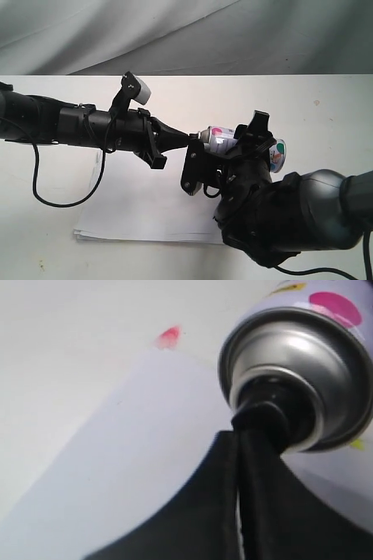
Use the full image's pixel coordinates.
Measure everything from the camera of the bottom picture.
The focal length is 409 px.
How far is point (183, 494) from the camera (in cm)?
8.1
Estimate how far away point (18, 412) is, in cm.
23.6
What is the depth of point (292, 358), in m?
0.128
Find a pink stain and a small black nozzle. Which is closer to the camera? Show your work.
Pink stain: pixel (169, 335), depth ≈ 30.4 cm
Small black nozzle: pixel (272, 409), depth ≈ 11.8 cm
Compare the depths: 11.8 < 30.4
Closer: small black nozzle
